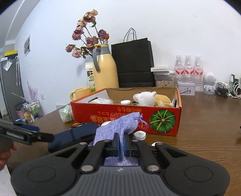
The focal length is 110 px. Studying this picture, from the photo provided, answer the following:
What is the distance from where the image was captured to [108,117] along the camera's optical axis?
0.295 meters

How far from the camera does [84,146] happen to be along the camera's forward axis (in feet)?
0.264

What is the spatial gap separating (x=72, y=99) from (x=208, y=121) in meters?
0.687

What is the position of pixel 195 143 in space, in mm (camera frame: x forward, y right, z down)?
(197, 164, 76)

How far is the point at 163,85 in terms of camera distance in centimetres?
57.9

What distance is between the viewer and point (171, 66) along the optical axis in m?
0.632

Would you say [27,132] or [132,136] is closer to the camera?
[27,132]

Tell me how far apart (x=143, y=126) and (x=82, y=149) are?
0.660ft

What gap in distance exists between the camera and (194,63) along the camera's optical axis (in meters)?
0.544

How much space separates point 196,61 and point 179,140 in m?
0.580

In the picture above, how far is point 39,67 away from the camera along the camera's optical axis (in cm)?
123.9

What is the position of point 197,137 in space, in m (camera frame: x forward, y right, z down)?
(0.212, 0.180, 0.068)

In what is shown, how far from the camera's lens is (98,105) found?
293 mm

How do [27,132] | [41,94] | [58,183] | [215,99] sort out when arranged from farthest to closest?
[41,94] → [215,99] → [27,132] → [58,183]

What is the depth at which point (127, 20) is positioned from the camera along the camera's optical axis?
24.27 inches

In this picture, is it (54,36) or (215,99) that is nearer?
(215,99)

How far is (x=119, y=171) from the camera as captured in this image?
0.053 m

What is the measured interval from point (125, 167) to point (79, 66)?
105.8 cm

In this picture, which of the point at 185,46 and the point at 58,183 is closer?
the point at 58,183

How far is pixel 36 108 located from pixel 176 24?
202.5cm

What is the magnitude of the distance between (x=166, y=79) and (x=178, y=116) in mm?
413

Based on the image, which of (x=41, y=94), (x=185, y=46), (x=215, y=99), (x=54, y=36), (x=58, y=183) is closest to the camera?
(x=58, y=183)

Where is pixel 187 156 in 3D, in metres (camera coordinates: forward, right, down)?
(0.062, 0.046, 0.033)
